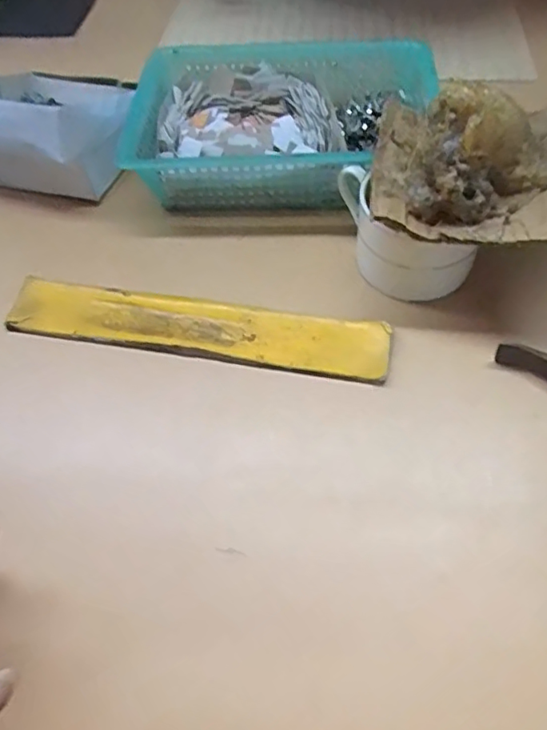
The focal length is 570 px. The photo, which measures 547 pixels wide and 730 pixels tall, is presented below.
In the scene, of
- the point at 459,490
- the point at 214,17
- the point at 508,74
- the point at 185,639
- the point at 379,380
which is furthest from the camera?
the point at 214,17

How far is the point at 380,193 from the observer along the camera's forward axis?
35.3 centimetres

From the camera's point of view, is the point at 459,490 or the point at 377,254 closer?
the point at 459,490

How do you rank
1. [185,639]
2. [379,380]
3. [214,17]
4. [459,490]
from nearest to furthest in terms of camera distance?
[185,639] → [459,490] → [379,380] → [214,17]

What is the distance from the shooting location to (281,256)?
44.8cm

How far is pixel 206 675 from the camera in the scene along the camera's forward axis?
281 mm

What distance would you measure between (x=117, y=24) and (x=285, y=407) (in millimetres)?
850

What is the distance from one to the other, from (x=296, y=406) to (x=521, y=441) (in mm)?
137

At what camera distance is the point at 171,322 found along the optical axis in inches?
16.20

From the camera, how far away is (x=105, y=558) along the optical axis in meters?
0.34

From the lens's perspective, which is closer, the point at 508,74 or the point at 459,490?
the point at 459,490

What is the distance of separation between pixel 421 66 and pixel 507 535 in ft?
1.27

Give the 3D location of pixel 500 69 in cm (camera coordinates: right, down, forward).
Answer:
(22.1, -28.8, 56.2)

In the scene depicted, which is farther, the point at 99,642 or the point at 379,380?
the point at 379,380

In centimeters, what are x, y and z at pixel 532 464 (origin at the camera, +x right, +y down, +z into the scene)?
(15.1, 5.8, 33.3)

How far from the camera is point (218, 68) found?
0.49m

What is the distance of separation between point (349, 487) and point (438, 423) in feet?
0.23

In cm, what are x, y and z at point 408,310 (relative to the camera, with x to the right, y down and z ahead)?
(9.5, -3.8, 40.2)

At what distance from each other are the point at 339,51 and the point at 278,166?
0.16 metres

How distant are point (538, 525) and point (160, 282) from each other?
0.35m

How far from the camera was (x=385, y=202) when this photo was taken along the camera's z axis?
347mm

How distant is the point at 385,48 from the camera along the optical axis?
19.00 inches

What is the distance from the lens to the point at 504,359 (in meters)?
0.37
